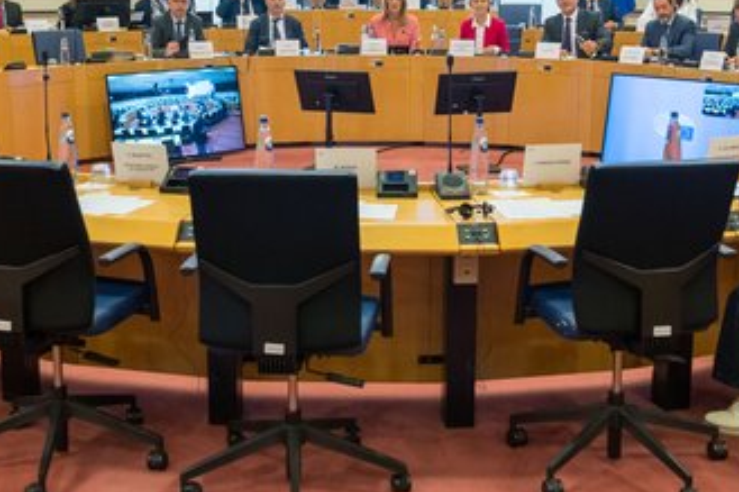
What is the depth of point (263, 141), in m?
4.980
